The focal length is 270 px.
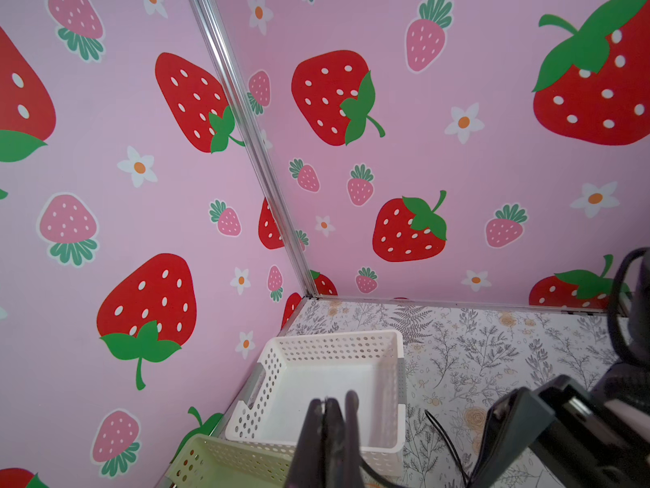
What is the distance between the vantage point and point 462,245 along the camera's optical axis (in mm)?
620

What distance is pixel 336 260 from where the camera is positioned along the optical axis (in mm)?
805

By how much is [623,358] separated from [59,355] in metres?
0.635

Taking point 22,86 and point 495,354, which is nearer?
point 22,86

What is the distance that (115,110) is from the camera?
0.460 metres

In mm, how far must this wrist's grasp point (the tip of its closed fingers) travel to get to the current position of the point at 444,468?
425

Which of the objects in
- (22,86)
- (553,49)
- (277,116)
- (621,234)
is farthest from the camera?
(277,116)

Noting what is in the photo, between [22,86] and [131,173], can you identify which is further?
[131,173]

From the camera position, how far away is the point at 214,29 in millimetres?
602

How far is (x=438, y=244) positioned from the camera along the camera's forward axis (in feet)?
2.108

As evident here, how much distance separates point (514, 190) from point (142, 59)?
0.721m

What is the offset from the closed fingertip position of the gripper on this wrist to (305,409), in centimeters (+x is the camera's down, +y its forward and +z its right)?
(25.1, 43.4, -3.8)

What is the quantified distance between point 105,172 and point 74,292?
0.181m

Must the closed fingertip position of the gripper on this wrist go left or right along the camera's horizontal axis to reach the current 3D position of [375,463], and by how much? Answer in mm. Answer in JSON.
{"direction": "right", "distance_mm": 73}

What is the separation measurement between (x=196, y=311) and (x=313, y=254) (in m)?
0.367

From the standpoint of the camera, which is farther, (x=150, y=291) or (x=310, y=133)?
(x=310, y=133)

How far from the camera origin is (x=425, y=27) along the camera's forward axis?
46.0 cm

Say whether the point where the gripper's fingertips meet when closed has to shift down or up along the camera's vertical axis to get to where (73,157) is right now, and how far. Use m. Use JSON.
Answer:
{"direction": "up", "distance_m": 0.174}

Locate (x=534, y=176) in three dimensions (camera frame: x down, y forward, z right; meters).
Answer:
(-0.113, 0.500, 0.381)

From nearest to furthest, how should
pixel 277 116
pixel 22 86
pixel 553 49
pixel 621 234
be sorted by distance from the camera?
pixel 22 86 → pixel 553 49 → pixel 621 234 → pixel 277 116

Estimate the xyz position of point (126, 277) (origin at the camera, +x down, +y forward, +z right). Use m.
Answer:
(0.054, 0.460, -0.337)

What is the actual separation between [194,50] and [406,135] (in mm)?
475

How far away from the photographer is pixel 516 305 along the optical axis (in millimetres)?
636

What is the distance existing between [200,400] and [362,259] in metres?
0.493

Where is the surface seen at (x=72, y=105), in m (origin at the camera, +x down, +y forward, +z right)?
(-0.192, 0.412, -0.374)

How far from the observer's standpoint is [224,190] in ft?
2.111

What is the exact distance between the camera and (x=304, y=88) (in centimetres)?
59.5
